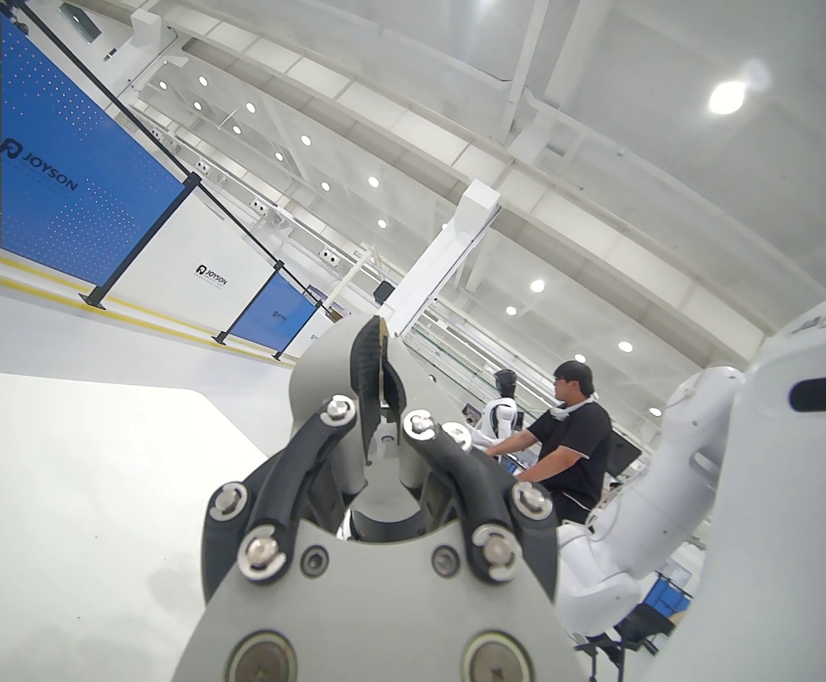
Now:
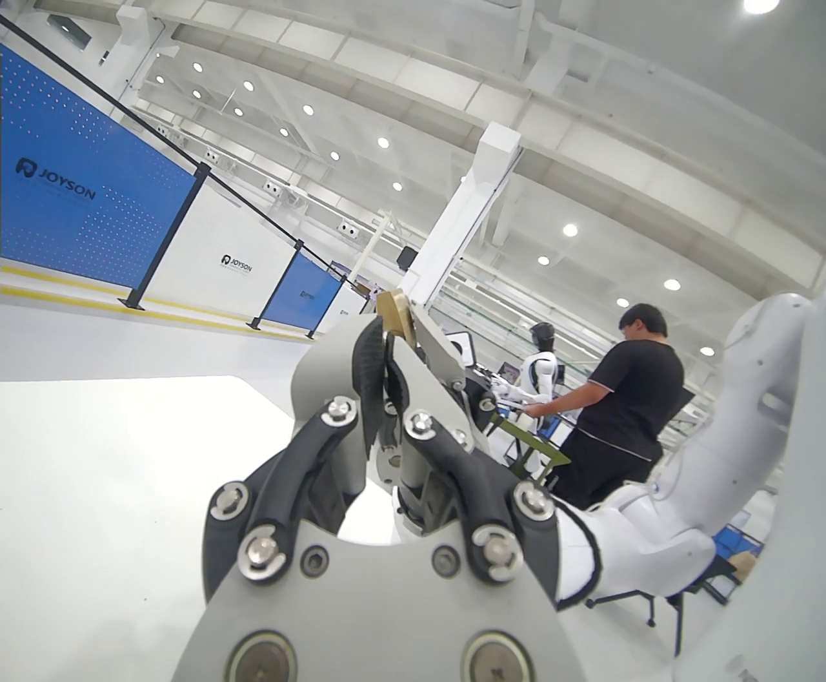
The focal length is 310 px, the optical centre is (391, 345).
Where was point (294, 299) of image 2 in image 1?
[266, 318]
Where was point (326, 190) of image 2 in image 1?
[312, 216]
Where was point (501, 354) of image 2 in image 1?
[465, 396]
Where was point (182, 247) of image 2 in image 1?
[158, 250]
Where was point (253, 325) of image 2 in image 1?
[218, 339]
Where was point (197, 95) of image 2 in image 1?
[197, 106]
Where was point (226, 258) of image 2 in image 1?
[201, 268]
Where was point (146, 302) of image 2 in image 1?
[108, 301]
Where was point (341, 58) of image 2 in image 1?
[343, 99]
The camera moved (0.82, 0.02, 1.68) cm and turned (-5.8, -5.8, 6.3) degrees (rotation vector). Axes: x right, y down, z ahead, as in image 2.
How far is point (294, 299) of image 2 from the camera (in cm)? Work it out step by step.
Match in image 1: (266, 318)
Lens distortion: small
With the camera's turn undone = (266, 318) rotated by (5.8, 5.8, -6.3) degrees = (296, 300)
Shift in x = 296 − 294 = 2 px, too small to triangulate
Depth by eye ≈ 392.8 cm
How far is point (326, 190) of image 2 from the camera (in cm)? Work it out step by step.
Match in image 1: (312, 216)
Lens distortion: small
With the camera's turn undone = (312, 216) rotated by (5.8, 5.8, -6.3) degrees = (326, 189)
Shift in y = 189 − 190 = -1 px, too small to triangulate
Depth by eye ≈ 627.9 cm
